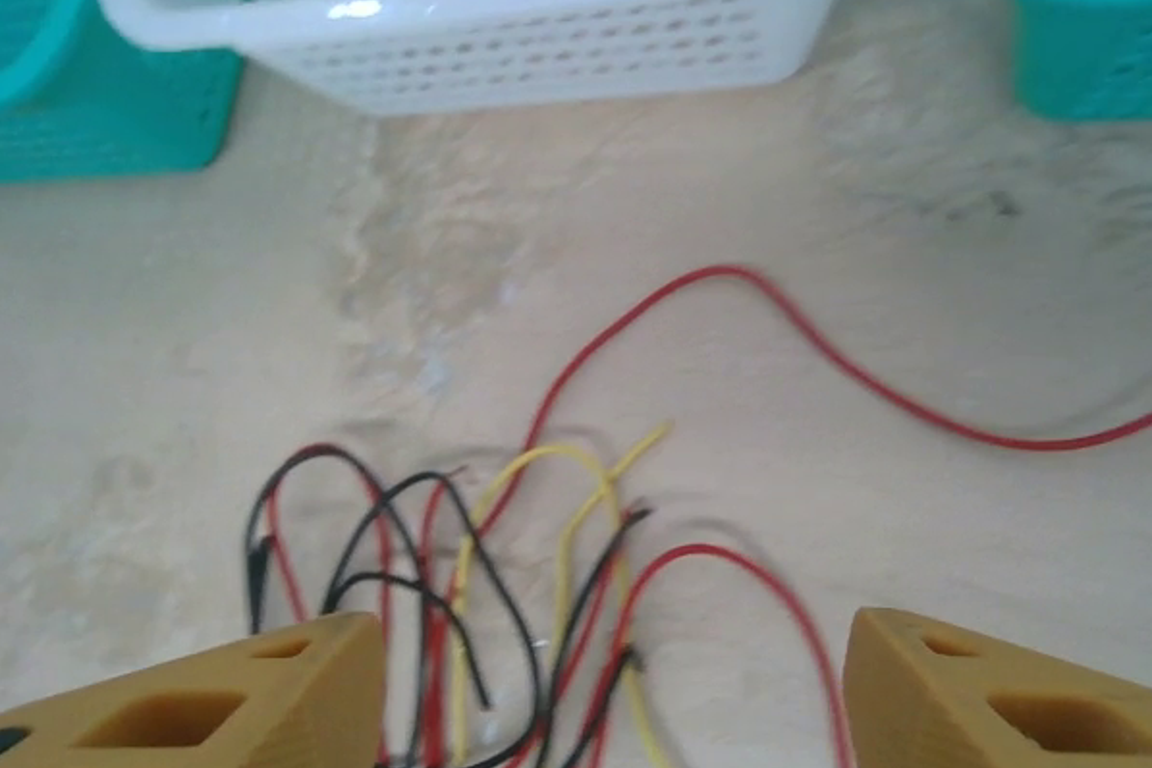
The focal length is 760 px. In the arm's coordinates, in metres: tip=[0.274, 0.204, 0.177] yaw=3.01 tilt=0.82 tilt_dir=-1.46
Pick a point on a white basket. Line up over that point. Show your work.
White basket: at (402, 14)
Spot straight below the gripper: (744, 632)
Error right in the image ≈ -0.077 m
Error up in the image ≈ 0.166 m
Image right, in the arm's axes = (cos(yaw), sin(yaw)) = (cos(3.01), sin(3.01)) = (-0.991, 0.131)
Image up, in the arm's axes = (-sin(yaw), cos(yaw)) = (-0.131, -0.991)
Move = error right × image right + error up × image up = -0.077 × (-0.991, 0.131) + 0.166 × (-0.131, -0.991) = (0.055, -0.175) m
Goal = tip + move = (0.274, 0.204) + (0.055, -0.175) = (0.329, 0.029) m
Length of the move = √(0.055² + (-0.175)²) = 0.183 m
Lined up already (within 0.02 m)? 0.183 ≥ 0.02, so no
